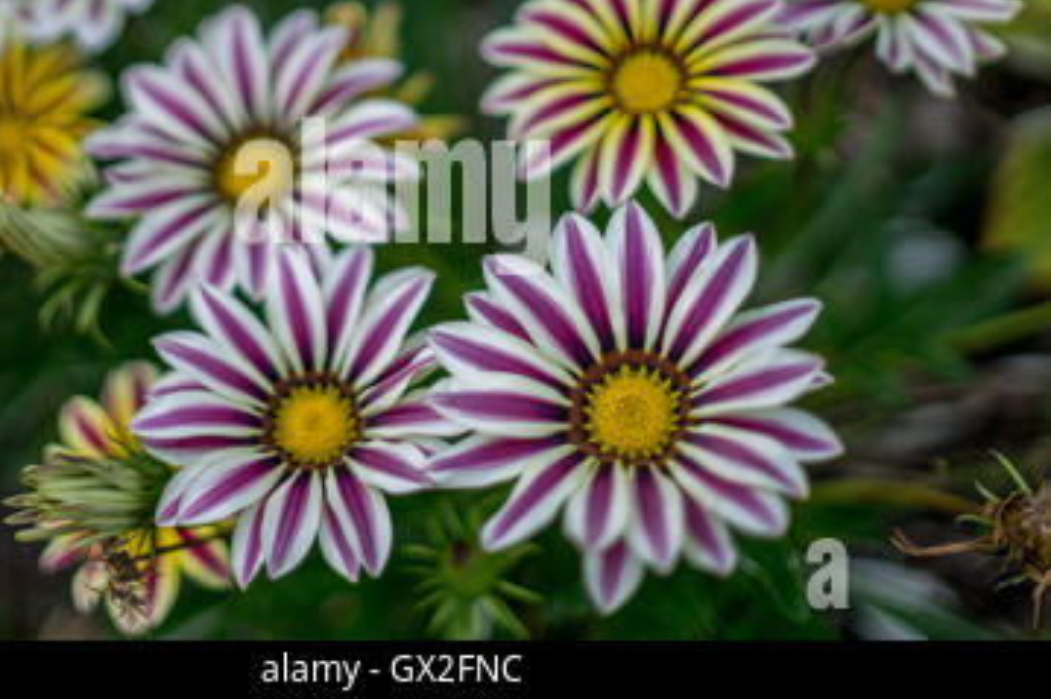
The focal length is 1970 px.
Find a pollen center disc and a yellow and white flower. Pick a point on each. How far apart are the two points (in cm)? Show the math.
Pollen center disc: pixel (630, 413), depth ≈ 34.4 cm
Yellow and white flower: pixel (645, 74), depth ≈ 40.4 cm
Gap across the image ≈ 6.5 cm
Depth gap = 40.4 − 34.4 = 6.0 cm
Total distance = √(gap across the image² + depth gap²) = √(6.5² + 6.0²) = 8.8 cm
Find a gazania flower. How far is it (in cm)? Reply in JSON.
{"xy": [630, 399], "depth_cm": 34.5}
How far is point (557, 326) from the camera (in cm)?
34.9
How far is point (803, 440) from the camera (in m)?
0.331
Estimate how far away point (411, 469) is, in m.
0.349
